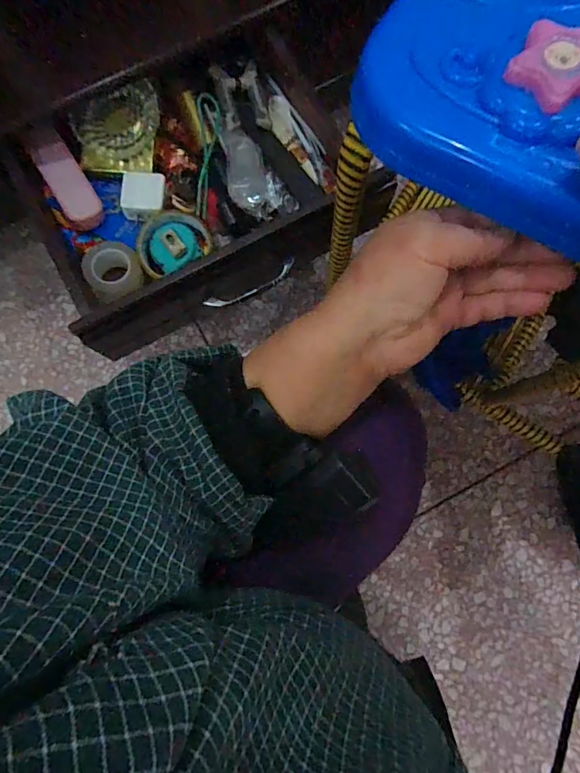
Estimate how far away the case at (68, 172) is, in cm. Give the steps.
Edge pixels: (35, 127), (94, 228)
Actual size ≈ 13.8 cm
Apparent size = √((94 − 35)² + (228 − 127)²) = 117 px
Focal length ≈ 460 px
Depth = focal length × actual size / apparent size = 460 × 13.8 / 117 = 54.3 cm
